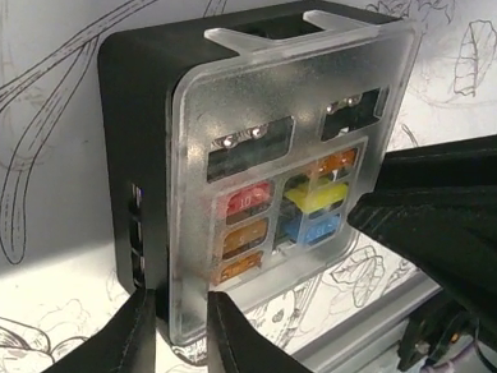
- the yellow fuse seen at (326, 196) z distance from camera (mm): 156
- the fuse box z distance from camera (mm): 120
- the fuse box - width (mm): 87
